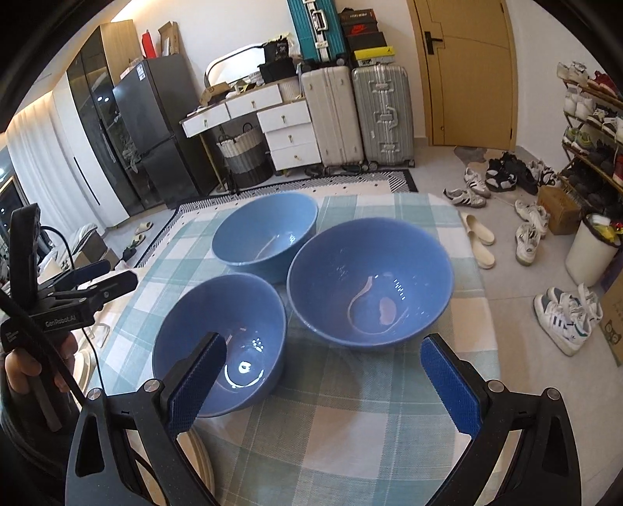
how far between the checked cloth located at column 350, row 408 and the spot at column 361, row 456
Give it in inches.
2.8

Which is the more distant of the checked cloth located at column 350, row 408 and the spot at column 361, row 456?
checked cloth located at column 350, row 408

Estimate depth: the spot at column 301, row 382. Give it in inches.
12.2

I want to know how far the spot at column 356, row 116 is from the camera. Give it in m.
1.636

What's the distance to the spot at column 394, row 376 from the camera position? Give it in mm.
291

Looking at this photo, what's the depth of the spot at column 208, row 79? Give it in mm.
1749

